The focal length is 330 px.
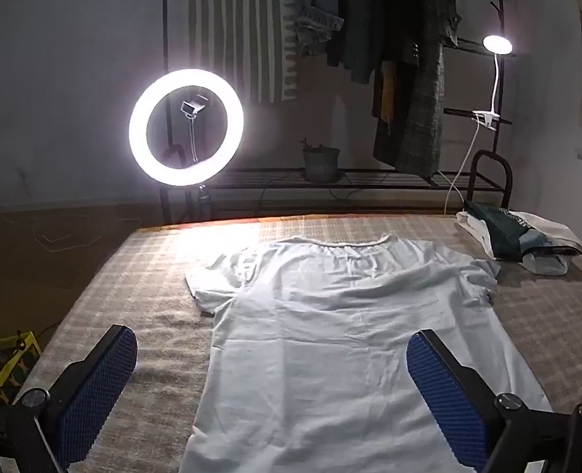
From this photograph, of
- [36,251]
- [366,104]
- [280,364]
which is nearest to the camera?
[280,364]

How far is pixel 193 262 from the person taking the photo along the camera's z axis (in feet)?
1.914

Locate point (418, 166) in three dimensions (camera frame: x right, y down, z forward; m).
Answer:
(0.450, -0.243, 1.069)

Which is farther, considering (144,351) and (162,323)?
(162,323)

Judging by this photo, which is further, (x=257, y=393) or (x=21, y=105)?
(x=21, y=105)

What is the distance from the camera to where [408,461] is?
0.793ft

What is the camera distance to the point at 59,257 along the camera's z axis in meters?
1.184

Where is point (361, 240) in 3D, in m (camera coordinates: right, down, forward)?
(0.142, 0.008, 0.644)

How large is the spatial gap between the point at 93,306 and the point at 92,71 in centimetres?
148.0

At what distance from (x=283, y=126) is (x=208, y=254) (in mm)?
1170

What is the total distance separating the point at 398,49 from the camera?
875 mm

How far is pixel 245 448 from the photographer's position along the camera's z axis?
267 mm

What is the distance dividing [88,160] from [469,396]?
1949 mm

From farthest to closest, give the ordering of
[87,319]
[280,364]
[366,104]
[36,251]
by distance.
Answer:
[366,104] > [36,251] > [87,319] > [280,364]

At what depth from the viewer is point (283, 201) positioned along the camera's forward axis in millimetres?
1637

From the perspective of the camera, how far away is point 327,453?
260mm

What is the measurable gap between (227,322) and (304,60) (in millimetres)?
1432

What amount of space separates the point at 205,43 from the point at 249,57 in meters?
0.179

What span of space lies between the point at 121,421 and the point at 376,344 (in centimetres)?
32.2

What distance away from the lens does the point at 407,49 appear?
2.834 feet

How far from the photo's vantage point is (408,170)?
1.092 m

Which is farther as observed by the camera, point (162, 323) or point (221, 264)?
point (221, 264)

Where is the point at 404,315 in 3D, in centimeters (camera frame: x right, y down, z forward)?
(16.3, 11.1, 43.6)
